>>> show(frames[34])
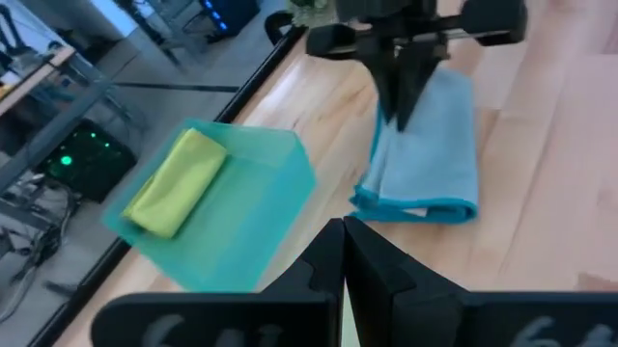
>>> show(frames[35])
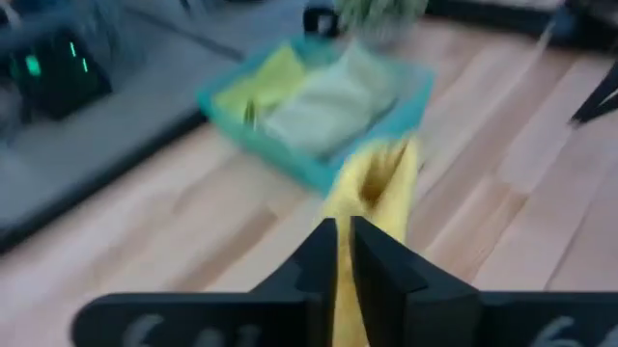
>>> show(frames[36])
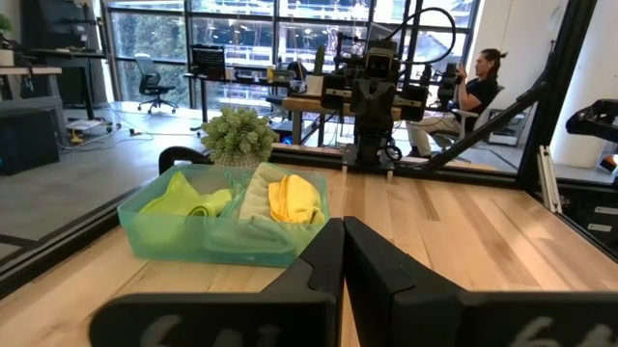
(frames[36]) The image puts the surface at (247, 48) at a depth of three hundred ninety-seven centimetres.
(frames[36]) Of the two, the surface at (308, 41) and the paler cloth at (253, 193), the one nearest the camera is the paler cloth at (253, 193).
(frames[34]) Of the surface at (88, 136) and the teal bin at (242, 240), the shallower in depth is the teal bin at (242, 240).
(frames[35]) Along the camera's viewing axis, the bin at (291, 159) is thirty-three centimetres out.
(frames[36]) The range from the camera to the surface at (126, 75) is four hundred thirty-two centimetres.
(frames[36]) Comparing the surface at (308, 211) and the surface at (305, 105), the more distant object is the surface at (305, 105).
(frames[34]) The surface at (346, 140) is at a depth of thirty-nine centimetres.
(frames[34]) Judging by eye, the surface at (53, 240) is two hundred thirty centimetres from the camera.
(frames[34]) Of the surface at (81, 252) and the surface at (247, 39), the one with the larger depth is the surface at (247, 39).
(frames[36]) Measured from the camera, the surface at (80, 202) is two hundred twenty-six centimetres away.
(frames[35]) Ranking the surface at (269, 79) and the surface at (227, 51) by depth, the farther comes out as the surface at (227, 51).
